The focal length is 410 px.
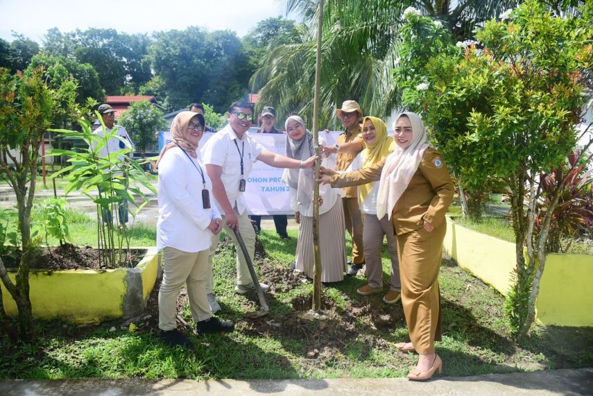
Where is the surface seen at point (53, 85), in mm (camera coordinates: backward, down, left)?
(-3871, -1053, 2274)

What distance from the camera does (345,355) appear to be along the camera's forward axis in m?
3.23

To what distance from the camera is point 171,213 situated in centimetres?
306

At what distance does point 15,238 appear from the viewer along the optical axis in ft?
11.9

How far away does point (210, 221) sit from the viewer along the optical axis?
10.3 feet

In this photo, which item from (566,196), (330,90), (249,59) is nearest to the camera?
(566,196)

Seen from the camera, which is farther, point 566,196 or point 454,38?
point 454,38

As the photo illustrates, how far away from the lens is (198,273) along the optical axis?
11.0ft

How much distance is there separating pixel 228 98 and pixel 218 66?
5.34 m

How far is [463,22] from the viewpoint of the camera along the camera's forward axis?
35.0 feet

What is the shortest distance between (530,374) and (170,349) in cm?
264

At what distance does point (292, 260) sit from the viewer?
547cm

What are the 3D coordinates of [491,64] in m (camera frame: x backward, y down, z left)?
(-3.14, -1.01, -1.48)

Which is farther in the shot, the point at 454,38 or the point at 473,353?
the point at 454,38

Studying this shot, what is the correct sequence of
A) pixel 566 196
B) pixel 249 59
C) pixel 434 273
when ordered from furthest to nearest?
pixel 249 59 → pixel 566 196 → pixel 434 273

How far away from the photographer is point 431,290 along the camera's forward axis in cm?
305

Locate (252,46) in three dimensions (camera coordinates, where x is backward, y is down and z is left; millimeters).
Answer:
(-52656, -19270, 5657)

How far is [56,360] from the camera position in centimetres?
298

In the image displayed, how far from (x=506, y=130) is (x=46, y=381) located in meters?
3.56

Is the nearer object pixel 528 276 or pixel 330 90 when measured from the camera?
pixel 528 276

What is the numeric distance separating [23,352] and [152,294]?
1.20 metres

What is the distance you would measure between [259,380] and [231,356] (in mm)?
363

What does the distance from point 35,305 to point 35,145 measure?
1.36m
